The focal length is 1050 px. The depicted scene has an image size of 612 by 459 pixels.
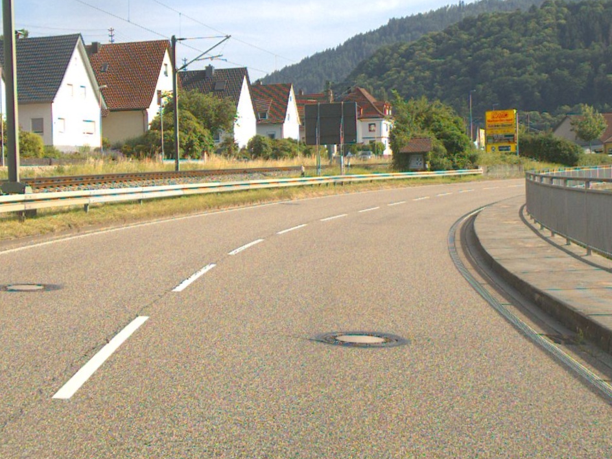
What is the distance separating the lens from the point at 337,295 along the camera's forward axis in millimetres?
12728

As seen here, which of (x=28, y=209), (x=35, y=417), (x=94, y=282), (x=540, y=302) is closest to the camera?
(x=35, y=417)

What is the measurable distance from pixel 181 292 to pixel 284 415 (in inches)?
247

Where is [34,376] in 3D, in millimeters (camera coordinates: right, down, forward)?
(-1923, 996, 7422)

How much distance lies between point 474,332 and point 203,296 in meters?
3.45

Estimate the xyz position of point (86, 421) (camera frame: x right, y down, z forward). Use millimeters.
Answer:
(-1297, 1078, 6216)

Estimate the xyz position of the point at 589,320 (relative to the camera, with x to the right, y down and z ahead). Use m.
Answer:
(2.72, 0.83, 10.18)

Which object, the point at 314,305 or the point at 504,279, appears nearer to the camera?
the point at 314,305

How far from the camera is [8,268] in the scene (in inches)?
582

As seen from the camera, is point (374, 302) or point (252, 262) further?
point (252, 262)

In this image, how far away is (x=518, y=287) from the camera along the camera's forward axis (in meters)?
14.1

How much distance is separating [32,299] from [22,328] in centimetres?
201

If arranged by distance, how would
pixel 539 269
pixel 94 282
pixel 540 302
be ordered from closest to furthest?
1. pixel 540 302
2. pixel 94 282
3. pixel 539 269

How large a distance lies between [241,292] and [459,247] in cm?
938

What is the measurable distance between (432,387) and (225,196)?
29.1m

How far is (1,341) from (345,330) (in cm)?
315

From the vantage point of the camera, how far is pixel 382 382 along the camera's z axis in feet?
25.1

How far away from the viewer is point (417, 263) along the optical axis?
17.4 m

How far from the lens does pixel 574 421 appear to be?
6.49 metres

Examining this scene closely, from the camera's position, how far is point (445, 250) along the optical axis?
66.6 ft

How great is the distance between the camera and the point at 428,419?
6.46 meters

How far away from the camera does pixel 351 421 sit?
6466mm

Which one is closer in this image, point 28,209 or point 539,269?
point 539,269
